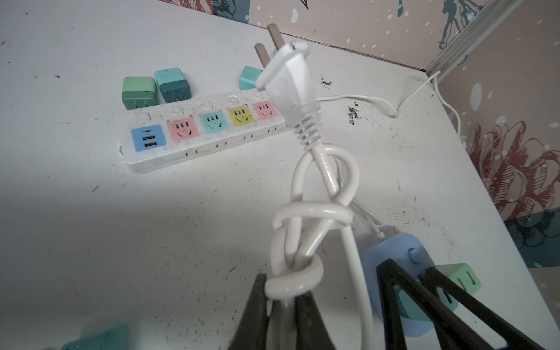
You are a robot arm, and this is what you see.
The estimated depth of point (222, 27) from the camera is 44 cm.
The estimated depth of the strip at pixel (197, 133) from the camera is 27 cm.
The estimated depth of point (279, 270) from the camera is 9 cm.
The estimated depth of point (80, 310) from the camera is 19 cm.
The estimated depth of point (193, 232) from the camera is 24 cm.
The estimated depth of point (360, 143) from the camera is 38 cm.
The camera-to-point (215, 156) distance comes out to 29 cm.
